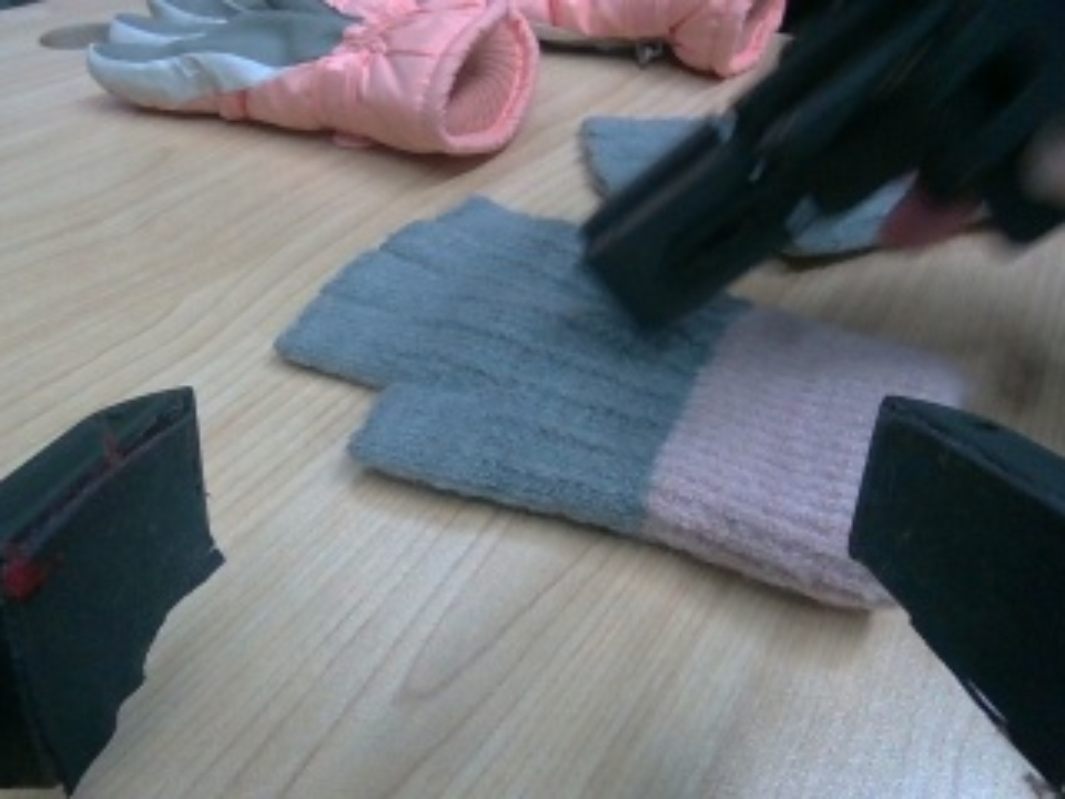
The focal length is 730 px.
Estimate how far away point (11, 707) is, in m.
0.062
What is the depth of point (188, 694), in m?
0.126
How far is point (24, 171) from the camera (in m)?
0.278
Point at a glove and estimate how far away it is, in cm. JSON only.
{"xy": [401, 74], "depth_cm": 25.5}
